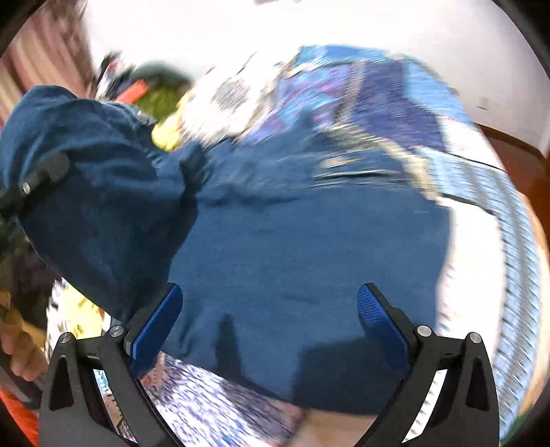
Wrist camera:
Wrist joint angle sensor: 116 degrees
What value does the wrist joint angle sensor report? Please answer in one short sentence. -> The wrist joint angle sensor reports 116 degrees.
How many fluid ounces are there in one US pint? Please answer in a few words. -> 16 US fluid ounces
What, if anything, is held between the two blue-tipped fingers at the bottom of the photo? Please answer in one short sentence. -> Nothing appears to be held between the two blue-tipped fingers.
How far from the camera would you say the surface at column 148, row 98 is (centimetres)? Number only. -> 111
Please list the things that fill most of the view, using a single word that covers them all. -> Textiles
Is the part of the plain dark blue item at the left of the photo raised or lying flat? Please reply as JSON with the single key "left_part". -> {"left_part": "raised"}
